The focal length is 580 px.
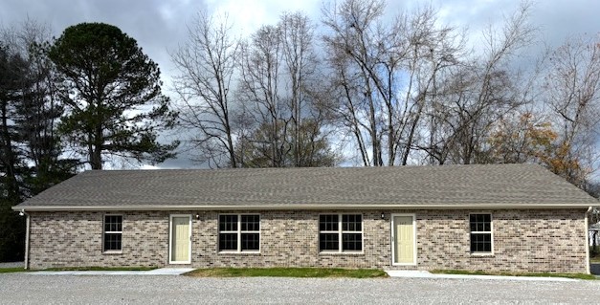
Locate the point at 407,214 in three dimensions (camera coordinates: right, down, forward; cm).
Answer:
(357, 207, 1945)

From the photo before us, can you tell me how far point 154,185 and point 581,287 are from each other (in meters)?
15.2

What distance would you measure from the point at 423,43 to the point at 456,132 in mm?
5367

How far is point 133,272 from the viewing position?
18141mm

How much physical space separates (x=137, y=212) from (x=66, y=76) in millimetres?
14534

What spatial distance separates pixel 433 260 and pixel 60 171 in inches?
817

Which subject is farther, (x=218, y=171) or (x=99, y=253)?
(x=218, y=171)

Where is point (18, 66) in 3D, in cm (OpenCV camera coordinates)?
(-1588, -486, 3294)

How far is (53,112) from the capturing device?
3338 cm

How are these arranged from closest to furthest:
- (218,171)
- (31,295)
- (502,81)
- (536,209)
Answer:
(31,295) → (536,209) → (218,171) → (502,81)

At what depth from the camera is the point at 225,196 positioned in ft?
68.1

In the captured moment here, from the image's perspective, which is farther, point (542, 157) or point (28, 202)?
point (542, 157)

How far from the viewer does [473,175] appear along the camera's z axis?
2222 cm

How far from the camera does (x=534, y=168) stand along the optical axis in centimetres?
2267

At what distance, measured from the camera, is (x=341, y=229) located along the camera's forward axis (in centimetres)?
1969

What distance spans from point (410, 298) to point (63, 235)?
13.4 metres

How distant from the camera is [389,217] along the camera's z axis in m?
19.5

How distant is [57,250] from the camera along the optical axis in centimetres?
2045

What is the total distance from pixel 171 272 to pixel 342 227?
5.77 metres

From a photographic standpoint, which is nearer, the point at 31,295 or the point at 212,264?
the point at 31,295

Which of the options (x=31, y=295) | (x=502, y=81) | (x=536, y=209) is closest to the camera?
(x=31, y=295)

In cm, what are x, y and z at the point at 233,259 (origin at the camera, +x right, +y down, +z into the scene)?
(-225, 366, 1992)

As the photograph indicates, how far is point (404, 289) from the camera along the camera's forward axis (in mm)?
13867
